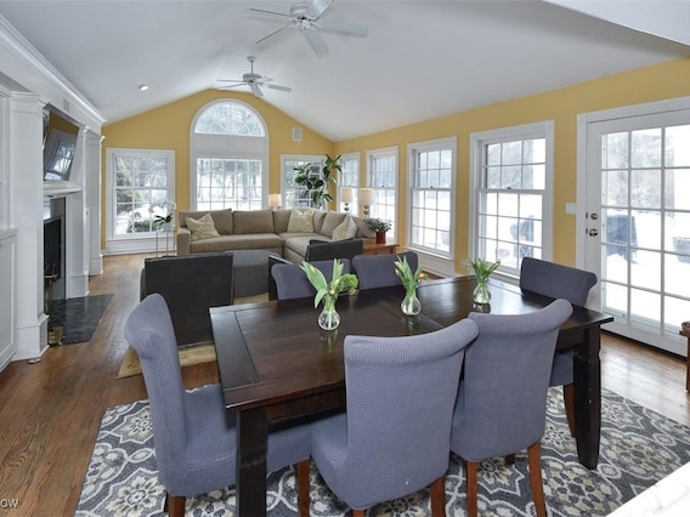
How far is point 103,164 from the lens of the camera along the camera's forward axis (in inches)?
303

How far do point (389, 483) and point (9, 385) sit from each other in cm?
289

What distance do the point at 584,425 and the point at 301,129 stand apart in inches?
326

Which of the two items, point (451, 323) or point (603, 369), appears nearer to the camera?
point (451, 323)

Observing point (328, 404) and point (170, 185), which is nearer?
point (328, 404)

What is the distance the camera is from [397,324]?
1880mm

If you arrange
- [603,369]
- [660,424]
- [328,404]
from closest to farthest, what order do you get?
[328,404], [660,424], [603,369]

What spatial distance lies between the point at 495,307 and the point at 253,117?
7.89 m

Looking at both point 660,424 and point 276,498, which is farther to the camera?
point 660,424

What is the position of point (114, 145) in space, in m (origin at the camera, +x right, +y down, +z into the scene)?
(-4.27, -2.11, 7.74)

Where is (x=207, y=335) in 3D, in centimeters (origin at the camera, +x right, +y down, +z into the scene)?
(-118, 66, 357)

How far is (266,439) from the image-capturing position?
4.30 feet

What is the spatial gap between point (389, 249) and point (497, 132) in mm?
2088

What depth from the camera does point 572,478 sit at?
1.98 meters

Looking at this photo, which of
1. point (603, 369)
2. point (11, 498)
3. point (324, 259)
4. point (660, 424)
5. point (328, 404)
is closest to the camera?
point (328, 404)

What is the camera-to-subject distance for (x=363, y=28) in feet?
11.6

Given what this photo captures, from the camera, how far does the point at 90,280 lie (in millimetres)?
5876

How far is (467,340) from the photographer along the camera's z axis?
4.20 ft

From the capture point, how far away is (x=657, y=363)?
3297 mm

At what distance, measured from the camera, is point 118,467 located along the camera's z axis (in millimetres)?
2028

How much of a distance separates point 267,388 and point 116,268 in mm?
6470

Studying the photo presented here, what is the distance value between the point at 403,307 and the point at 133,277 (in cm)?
539

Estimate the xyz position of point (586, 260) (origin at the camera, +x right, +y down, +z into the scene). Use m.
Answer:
(2.32, 0.02, 4.06)
